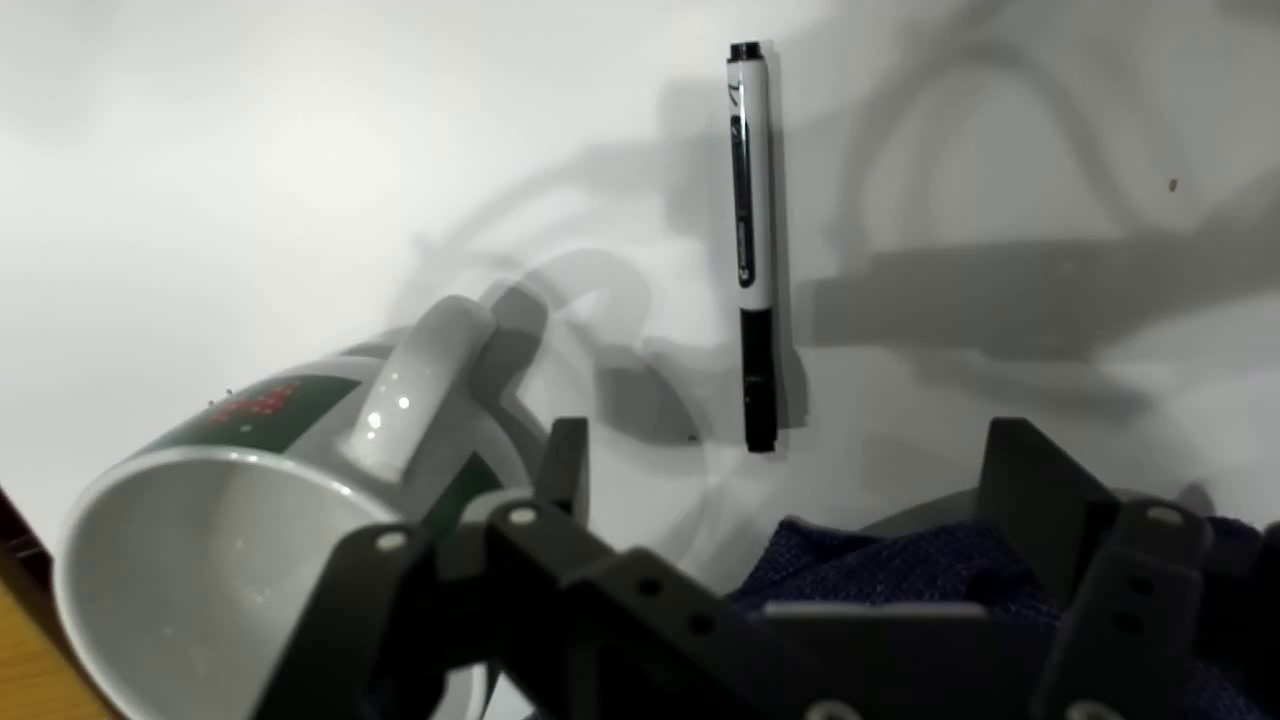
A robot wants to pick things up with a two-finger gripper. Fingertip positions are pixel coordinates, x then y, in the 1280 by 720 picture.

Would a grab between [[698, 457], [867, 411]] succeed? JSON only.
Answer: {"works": false, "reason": "off_balance"}

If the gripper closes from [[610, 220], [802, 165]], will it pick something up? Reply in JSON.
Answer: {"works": false, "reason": "slips"}

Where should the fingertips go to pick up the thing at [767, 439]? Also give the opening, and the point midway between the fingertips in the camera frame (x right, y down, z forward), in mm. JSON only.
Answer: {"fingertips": [[703, 310], [807, 315]], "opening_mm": 33, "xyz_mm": [35, -16, 235]}

